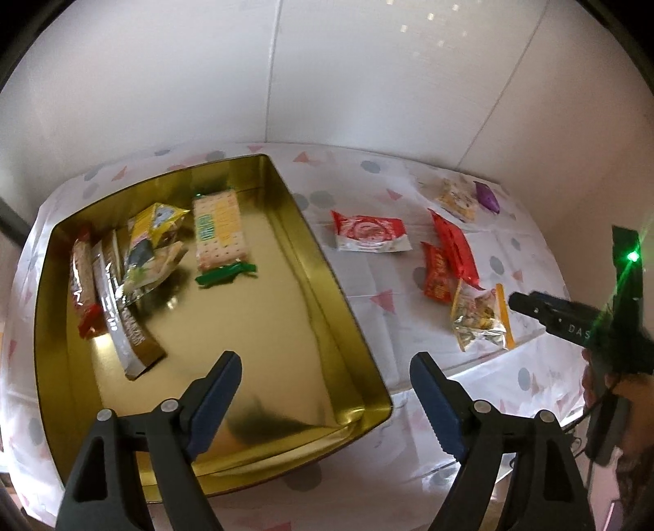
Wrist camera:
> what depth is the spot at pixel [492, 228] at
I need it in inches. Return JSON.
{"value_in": 13.2}
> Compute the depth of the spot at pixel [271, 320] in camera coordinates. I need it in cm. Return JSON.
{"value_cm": 21.2}
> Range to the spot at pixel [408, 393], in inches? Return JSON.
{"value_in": 7.9}
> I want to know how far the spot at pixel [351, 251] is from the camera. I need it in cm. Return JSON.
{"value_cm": 26.1}
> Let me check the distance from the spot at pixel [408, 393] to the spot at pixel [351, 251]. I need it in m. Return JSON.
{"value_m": 0.151}
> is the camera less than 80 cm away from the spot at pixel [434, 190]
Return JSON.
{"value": true}
